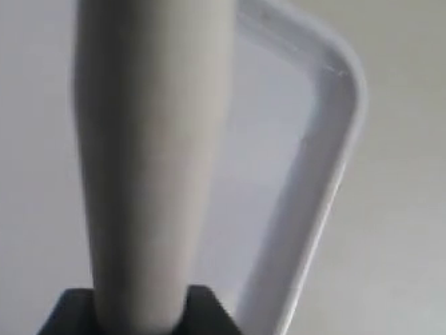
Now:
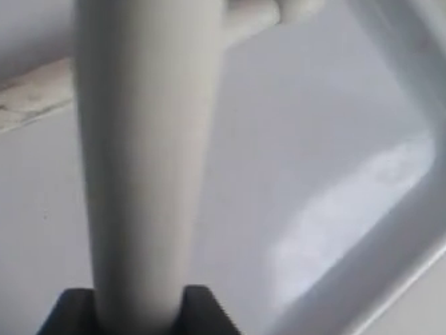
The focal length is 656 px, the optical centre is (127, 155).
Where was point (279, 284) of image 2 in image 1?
out of view
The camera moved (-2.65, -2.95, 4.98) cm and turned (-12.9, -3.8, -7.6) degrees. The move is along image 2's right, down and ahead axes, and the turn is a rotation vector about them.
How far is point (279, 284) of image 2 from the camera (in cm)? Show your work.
Match in image 1: out of view, so can't triangulate
Depth ≈ 21.8 cm
